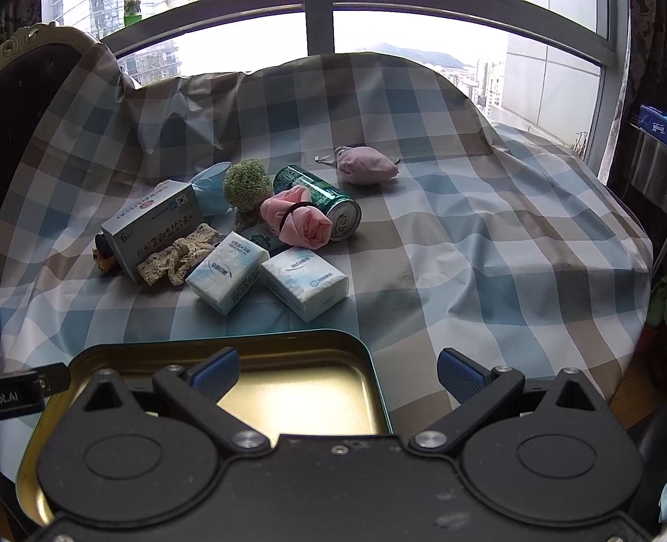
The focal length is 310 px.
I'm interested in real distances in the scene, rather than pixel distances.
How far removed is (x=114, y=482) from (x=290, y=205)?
308 mm

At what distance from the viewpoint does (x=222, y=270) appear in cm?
29.2

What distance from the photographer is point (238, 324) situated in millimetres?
287

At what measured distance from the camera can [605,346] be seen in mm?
272

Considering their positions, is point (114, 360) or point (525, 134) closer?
point (114, 360)

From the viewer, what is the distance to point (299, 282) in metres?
0.28

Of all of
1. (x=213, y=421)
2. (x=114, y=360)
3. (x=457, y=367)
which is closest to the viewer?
(x=213, y=421)

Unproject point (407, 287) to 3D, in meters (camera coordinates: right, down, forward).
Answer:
(0.065, 0.014, 0.309)

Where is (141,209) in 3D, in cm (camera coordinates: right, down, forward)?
(-24.0, -7.7, 31.1)

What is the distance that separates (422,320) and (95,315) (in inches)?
14.72

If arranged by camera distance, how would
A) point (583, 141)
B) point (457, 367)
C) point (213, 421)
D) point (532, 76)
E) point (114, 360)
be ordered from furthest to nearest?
1. point (583, 141)
2. point (532, 76)
3. point (114, 360)
4. point (457, 367)
5. point (213, 421)

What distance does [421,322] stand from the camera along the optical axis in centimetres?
27.3

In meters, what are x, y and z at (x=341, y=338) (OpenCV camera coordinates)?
(-0.001, 0.053, 0.256)

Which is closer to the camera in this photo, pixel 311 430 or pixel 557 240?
pixel 311 430

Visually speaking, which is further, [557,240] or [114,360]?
[557,240]

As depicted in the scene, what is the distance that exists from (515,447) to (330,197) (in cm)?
32.8

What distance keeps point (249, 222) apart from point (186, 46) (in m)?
0.77

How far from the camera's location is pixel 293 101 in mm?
575

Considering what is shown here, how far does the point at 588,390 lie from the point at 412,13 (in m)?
1.01

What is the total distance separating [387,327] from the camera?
0.935 ft

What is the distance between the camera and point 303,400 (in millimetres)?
235

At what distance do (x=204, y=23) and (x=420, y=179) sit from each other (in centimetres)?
76.3

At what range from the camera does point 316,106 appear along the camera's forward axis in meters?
0.58
